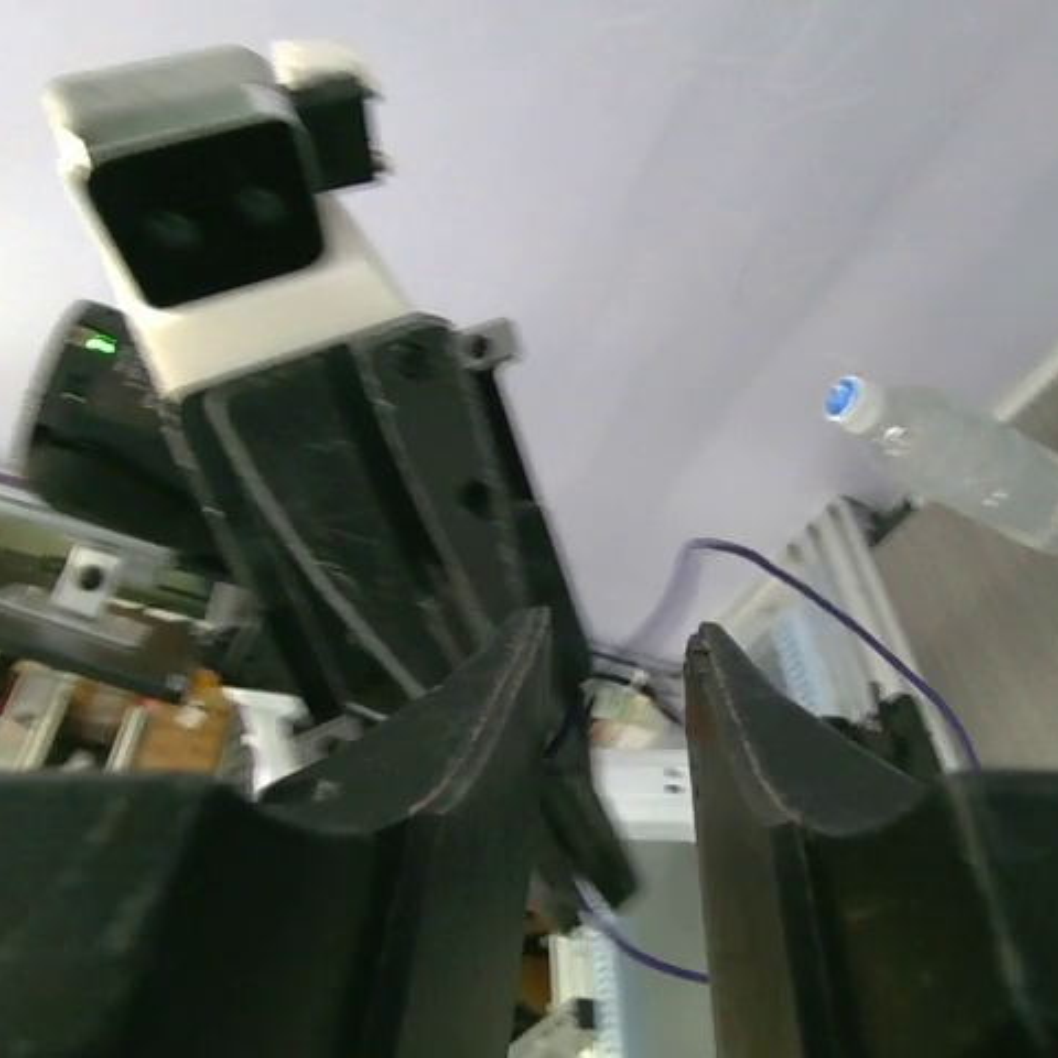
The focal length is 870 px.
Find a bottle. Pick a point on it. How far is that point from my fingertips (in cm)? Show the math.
Where the fingertips would meet: pixel (615, 632), depth ≈ 14.9 cm
Bottle: pixel (964, 461), depth ≈ 52.9 cm
Forward = object depth − fingertip depth = 52.9 − 14.9 = 38.0 cm
Right of the fingertips ≈ 20.7 cm
Down from the fingertips ≈ -5.9 cm
Distance = √(forward² + right² + down²) = √(38.0² + 20.7² + (-5.9)²) = 43.7 cm
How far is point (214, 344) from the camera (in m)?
0.184
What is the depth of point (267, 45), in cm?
49.8
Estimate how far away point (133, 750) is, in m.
3.225
